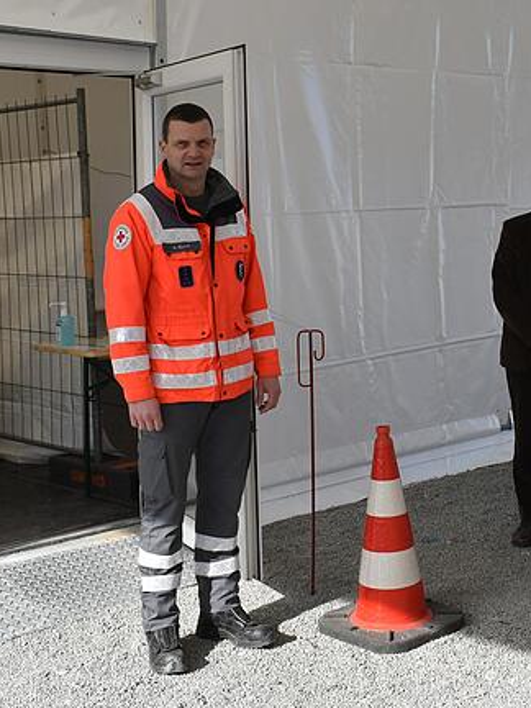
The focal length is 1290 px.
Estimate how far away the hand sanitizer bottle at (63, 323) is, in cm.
714.8
